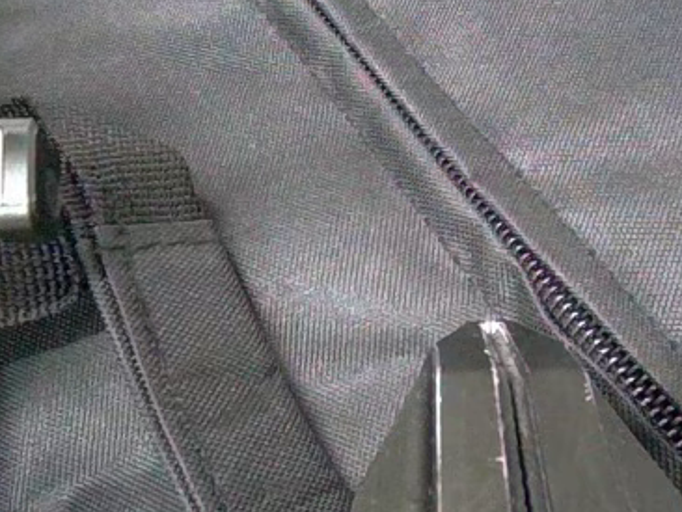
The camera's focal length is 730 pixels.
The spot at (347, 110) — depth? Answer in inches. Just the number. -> 5
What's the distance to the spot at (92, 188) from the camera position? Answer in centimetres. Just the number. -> 11
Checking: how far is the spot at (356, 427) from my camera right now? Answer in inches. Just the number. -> 4
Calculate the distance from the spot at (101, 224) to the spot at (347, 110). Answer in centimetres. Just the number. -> 4
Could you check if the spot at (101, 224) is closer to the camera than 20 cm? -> yes
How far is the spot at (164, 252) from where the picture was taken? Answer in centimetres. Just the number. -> 11
